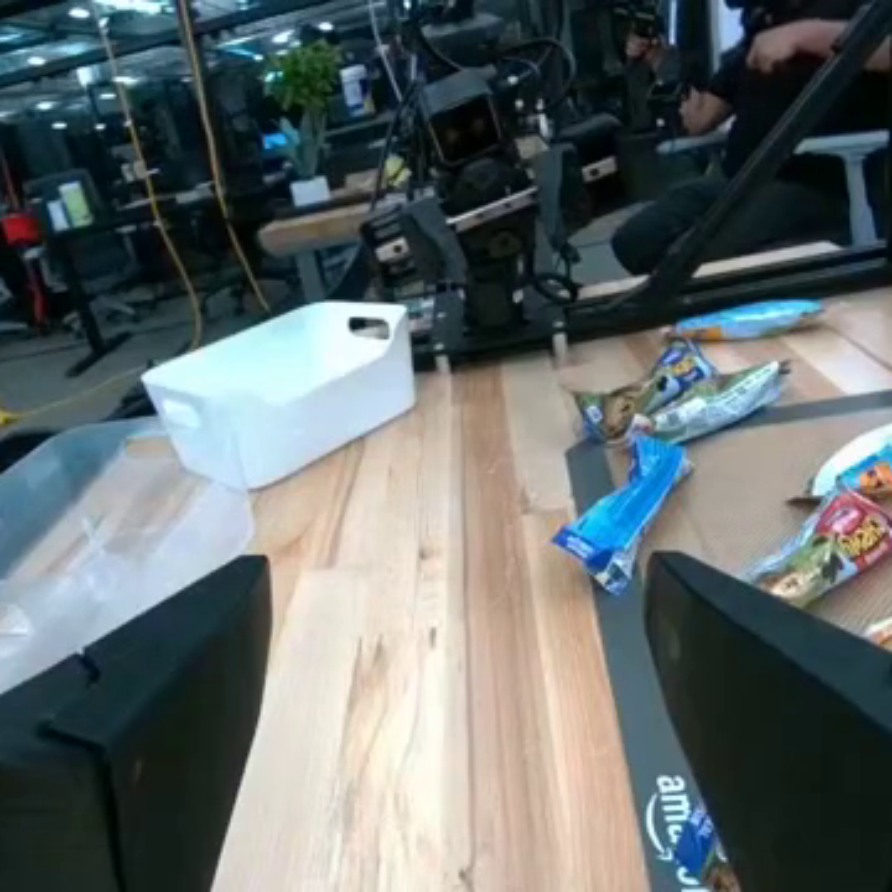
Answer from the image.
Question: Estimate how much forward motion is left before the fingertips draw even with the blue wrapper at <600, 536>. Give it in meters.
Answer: Roughly 0.266 m.

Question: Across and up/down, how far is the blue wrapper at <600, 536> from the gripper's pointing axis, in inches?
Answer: 3.7 in right; 4.7 in down.

